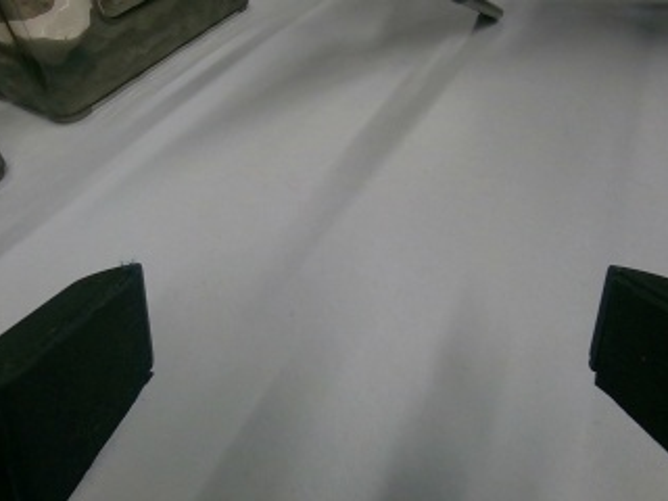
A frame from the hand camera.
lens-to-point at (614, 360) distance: 76mm
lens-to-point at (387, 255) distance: 171mm
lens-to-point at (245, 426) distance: 128mm
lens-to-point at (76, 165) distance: 186mm
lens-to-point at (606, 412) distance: 140mm
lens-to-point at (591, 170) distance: 212mm
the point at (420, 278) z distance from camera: 166mm
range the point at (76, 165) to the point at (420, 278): 147mm
